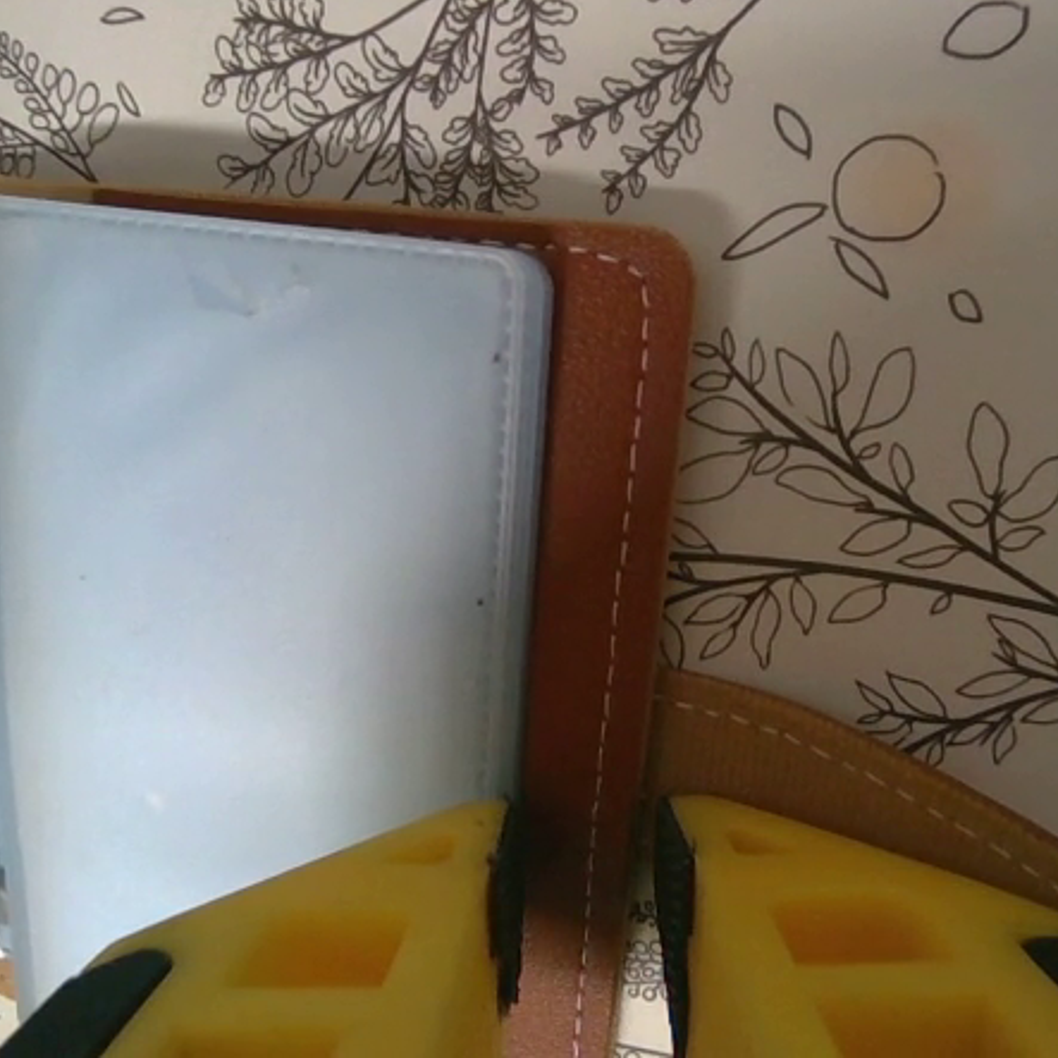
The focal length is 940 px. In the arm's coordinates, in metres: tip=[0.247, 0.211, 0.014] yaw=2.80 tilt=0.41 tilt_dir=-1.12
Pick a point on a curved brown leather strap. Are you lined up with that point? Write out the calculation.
Curved brown leather strap: at (884, 798)
Going straight down, the gripper lands at: (592, 839)
Gap right in the picture ≈ 0.028 m
Gap up in the picture ≈ 0.008 m
Picture right, in the arm's axes = (cos(yaw), sin(yaw)) = (cos(2.80), sin(2.80)) = (-0.942, 0.335)
Picture up, in the arm's axes = (-sin(yaw), cos(yaw)) = (-0.335, -0.942)
Move = gap right × picture right + gap up × picture up = 0.028 × (-0.942, 0.335) + 0.008 × (-0.335, -0.942) = (-0.029, 0.002) m
New position = tip + move = (0.247, 0.211) + (-0.029, 0.002) = (0.218, 0.213) m
Length of the move = √((-0.029)² + 0.002²) = 0.029 m
Lined up (within 0.02 m)? 0.029 ≥ 0.02, so no
